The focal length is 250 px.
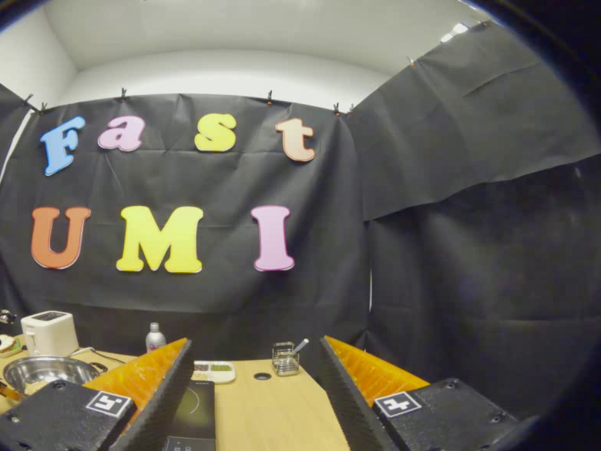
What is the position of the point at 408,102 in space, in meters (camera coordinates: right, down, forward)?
(0.525, -0.642, 0.925)

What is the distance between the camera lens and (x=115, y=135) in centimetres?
90.3

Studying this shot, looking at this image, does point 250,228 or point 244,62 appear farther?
point 244,62

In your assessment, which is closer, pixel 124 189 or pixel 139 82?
pixel 124 189

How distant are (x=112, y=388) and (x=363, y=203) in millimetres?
1184

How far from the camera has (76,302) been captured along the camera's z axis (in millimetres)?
652

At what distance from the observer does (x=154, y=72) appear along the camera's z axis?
147.0 cm

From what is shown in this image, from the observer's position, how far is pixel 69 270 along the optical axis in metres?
0.676

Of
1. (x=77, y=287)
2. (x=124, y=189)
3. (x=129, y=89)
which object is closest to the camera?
(x=77, y=287)

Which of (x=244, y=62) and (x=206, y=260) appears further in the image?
(x=244, y=62)

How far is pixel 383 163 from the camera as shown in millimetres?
1068

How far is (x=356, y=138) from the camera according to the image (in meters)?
1.277

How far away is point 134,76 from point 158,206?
1692mm

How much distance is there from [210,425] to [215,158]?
3.724ft

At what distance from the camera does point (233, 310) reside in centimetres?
88.6

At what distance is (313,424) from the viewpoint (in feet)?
1.158

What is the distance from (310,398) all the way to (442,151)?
97.5 centimetres

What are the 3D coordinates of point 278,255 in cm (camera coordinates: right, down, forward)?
(-8.7, 13.7, 98.4)

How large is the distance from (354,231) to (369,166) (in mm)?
376

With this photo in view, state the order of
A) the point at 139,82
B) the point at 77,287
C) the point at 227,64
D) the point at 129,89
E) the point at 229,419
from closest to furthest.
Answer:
the point at 229,419 → the point at 77,287 → the point at 129,89 → the point at 139,82 → the point at 227,64

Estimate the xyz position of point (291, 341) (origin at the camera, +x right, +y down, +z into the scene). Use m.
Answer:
(-0.019, 0.532, 0.912)

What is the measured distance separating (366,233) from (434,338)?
0.594 meters

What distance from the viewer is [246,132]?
3.854 feet
